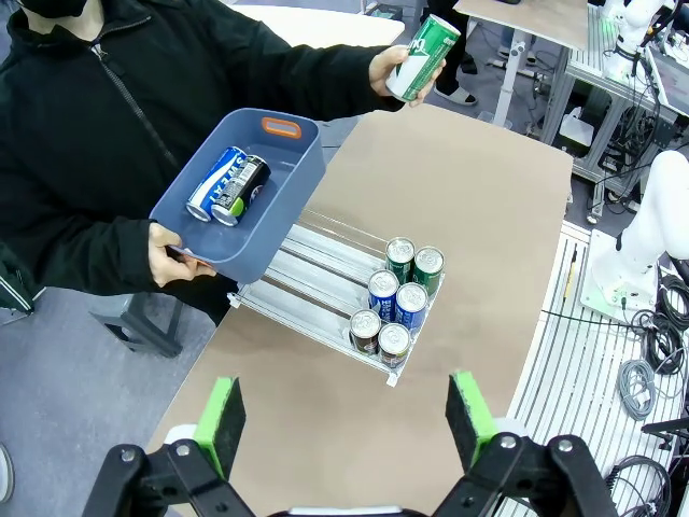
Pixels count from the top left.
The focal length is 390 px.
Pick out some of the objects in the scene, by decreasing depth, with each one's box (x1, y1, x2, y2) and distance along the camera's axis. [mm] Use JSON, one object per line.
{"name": "metal rack", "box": [540, 5, 676, 224], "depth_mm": 1346}
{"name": "gray stool", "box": [89, 293, 183, 358], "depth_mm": 1344}
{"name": "metal rack", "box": [237, 212, 425, 387], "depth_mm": 806}
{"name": "blue soda can", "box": [368, 269, 399, 322], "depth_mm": 639}
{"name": "black soda can", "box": [350, 309, 382, 355], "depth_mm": 626}
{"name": "blue soda can", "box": [395, 282, 428, 333], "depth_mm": 621}
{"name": "black soda can", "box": [211, 155, 270, 226], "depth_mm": 587}
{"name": "blue soda can", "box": [186, 146, 247, 222], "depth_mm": 586}

